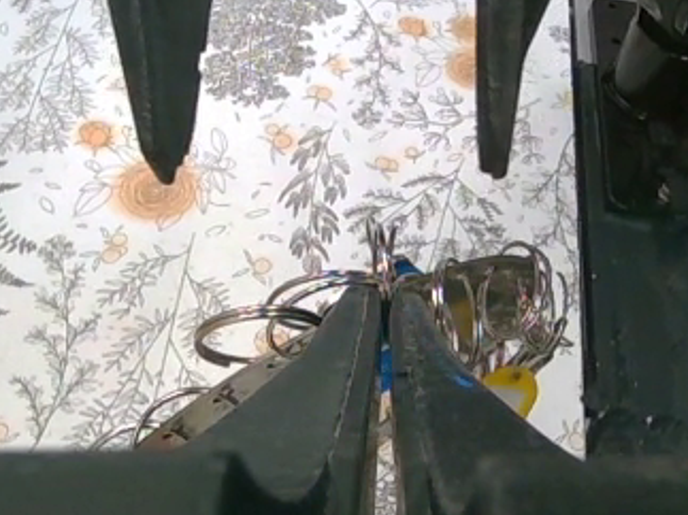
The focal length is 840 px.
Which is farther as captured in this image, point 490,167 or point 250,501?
point 490,167

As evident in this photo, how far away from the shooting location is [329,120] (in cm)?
50.3

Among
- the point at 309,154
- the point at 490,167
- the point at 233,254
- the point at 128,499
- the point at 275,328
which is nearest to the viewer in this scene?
the point at 128,499

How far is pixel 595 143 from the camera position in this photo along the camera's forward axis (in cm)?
50.7

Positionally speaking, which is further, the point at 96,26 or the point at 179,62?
the point at 96,26

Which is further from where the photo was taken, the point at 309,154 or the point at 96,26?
the point at 96,26

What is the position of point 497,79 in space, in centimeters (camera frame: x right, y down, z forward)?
(2.6, -3.0, 13.9)

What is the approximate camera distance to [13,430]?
14.94 inches

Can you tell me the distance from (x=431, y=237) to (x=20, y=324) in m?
0.21

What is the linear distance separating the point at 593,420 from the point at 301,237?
0.17m

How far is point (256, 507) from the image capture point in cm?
3.9

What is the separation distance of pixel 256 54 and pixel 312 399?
1.526 feet

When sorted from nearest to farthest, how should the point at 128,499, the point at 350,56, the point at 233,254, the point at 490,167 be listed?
the point at 128,499 → the point at 490,167 → the point at 233,254 → the point at 350,56

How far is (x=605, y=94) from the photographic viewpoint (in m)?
0.52

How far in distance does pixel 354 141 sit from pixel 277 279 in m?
0.11

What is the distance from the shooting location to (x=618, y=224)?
0.47 m

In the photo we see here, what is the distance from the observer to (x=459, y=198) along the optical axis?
0.47m

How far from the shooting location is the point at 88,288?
424 mm

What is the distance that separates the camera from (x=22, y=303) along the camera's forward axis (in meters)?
0.42

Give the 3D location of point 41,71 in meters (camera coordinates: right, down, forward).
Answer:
(-0.183, -0.114, 0.511)

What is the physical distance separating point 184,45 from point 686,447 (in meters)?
0.33

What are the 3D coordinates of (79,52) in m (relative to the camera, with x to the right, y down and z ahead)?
(-0.165, -0.129, 0.524)

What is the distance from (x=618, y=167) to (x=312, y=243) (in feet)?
0.63
